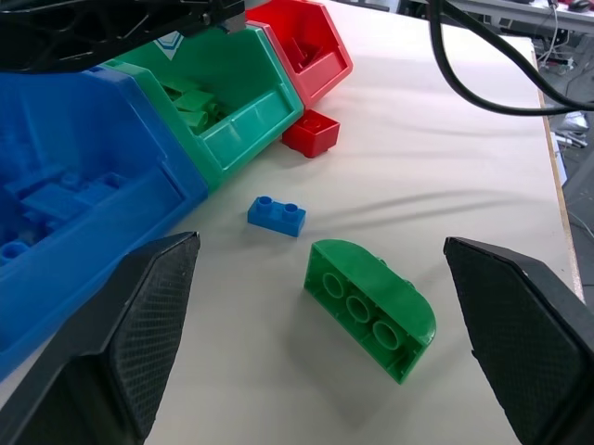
Input: Where along the depth axis is the point at 489,376, counting from the camera, in inches?
Output: Roughly 3.1 in
Input: Where along the depth axis is the point at 125,357, counting from the camera, in inches?
Output: Roughly 2.4 in
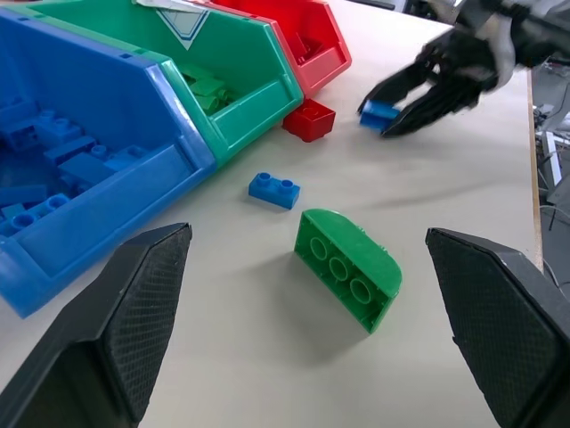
Input: Where along the depth axis is the point at 223,291, counting from the camera, in inches?
Output: Roughly 6.9 in
Input: Where along the depth axis is the point at 354,127, counting from the camera, in inches?
Output: Roughly 12.3 in
